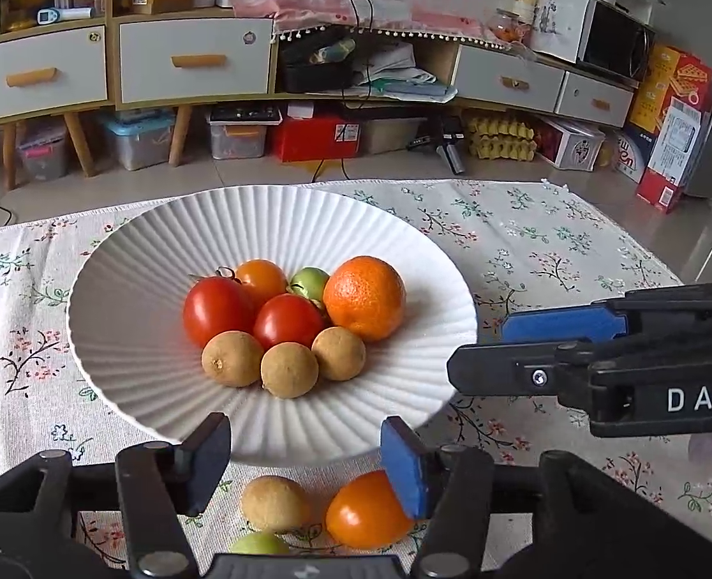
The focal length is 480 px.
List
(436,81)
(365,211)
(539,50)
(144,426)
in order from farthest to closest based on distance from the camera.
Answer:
(539,50) > (436,81) > (365,211) > (144,426)

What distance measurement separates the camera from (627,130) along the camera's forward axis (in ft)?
5.730

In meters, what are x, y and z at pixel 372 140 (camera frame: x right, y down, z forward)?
(0.052, -0.428, 1.321)

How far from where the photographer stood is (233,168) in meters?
1.163

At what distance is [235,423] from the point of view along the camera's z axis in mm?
181

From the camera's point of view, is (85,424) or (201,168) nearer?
(85,424)

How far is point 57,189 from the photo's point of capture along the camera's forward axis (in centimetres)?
96.6

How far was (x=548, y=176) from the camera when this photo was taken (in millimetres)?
1541

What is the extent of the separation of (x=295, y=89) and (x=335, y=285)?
101.6cm

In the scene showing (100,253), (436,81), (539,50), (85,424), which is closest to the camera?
(85,424)

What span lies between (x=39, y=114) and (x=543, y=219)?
104.2cm

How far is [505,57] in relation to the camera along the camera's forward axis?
1.278 metres

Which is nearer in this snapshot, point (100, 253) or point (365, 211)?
point (100, 253)

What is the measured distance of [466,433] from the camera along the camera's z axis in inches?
9.27

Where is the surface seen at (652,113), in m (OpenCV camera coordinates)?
(1.262, -0.743, 1.614)

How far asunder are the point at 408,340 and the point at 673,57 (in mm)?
2070

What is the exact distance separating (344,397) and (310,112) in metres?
1.108

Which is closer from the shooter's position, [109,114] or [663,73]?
[109,114]

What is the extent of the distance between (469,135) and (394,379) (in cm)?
138.0

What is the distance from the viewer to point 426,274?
0.273 meters

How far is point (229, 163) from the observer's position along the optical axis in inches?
46.22

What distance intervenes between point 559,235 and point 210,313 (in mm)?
352

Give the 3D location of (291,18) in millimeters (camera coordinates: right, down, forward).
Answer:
(-136, -641, 986)
